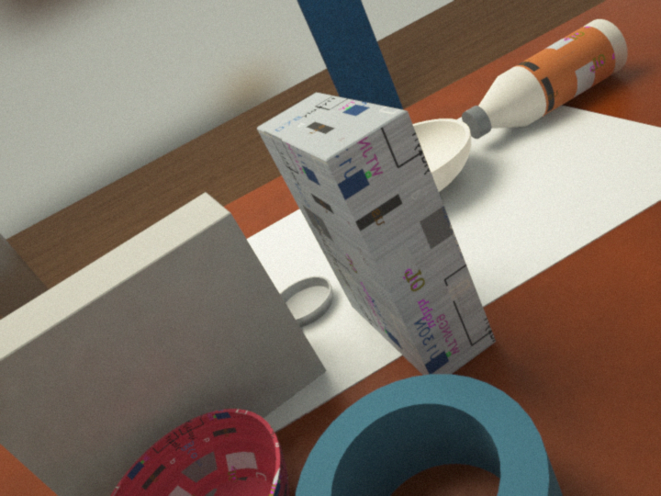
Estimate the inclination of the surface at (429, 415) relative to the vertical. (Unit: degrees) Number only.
0
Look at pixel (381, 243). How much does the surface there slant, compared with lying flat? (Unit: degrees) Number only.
90
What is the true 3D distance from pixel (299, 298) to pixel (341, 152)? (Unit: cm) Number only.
23.4
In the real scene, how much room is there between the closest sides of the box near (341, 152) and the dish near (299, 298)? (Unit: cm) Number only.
1.9
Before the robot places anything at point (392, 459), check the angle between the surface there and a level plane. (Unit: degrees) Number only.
90
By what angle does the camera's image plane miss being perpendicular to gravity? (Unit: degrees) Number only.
62
